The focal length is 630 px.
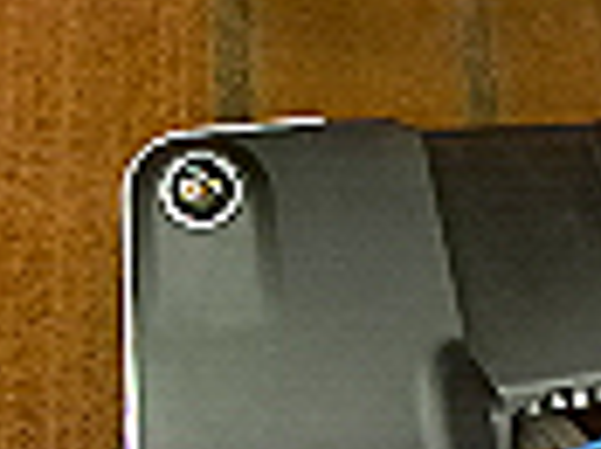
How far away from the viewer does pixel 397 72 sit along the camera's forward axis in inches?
32.08

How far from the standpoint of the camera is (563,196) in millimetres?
509

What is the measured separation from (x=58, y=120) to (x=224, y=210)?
38.8 centimetres

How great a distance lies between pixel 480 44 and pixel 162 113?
425 millimetres

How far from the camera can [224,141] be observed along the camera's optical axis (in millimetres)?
474

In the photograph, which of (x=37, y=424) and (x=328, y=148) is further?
(x=37, y=424)

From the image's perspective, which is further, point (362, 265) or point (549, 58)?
point (549, 58)

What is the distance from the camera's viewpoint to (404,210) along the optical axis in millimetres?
462

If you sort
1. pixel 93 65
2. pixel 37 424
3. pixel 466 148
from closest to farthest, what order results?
pixel 466 148 → pixel 37 424 → pixel 93 65

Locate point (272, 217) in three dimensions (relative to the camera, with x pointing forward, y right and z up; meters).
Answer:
(0.458, -0.018, 0.005)

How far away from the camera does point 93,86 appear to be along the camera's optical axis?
771 millimetres

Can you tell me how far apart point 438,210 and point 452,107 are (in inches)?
13.96

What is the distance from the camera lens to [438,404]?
0.41 metres

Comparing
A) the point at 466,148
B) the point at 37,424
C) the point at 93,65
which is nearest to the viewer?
the point at 466,148

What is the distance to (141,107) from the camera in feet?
2.52

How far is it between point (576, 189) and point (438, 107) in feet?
1.06

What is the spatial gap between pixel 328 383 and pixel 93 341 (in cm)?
36.4

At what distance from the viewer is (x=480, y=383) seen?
40.9cm

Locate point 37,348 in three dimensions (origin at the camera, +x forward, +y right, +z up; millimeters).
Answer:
(688, -268, -130)

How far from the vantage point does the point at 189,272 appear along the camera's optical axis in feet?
1.45

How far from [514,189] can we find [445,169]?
61 mm

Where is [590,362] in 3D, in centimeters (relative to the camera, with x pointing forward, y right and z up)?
(44.8, 22.0, -10.5)
